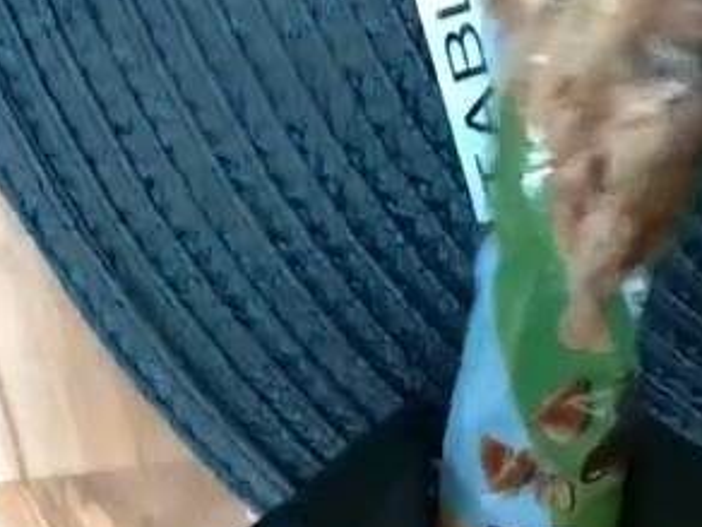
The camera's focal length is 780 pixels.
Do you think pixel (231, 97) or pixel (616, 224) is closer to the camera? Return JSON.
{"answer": "pixel (616, 224)"}
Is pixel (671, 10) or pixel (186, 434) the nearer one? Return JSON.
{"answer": "pixel (671, 10)"}
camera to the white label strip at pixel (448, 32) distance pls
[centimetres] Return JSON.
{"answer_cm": 10.1}
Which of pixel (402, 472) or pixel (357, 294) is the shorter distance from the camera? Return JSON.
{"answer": "pixel (402, 472)"}
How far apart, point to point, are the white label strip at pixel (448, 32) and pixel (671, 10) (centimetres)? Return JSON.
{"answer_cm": 3.1}
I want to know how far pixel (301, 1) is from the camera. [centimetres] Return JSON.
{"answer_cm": 10.4}
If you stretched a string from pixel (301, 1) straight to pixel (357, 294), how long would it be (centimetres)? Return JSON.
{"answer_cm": 3.9}
